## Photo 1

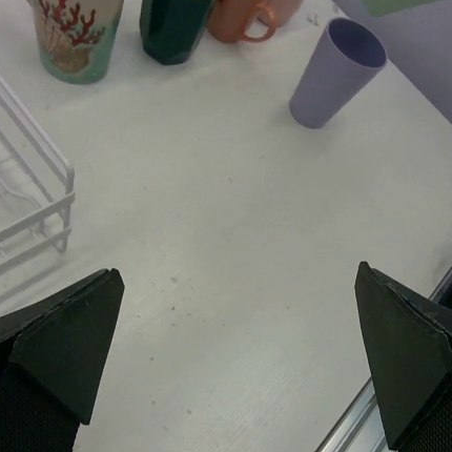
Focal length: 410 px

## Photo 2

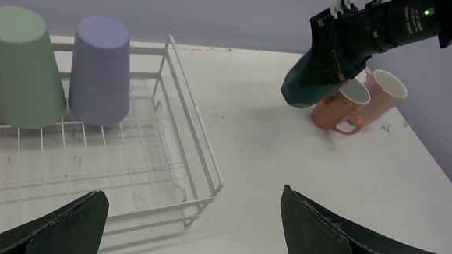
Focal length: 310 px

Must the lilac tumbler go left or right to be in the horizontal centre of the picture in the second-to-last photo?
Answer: left
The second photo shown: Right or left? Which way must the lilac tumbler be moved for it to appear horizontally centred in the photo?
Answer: right
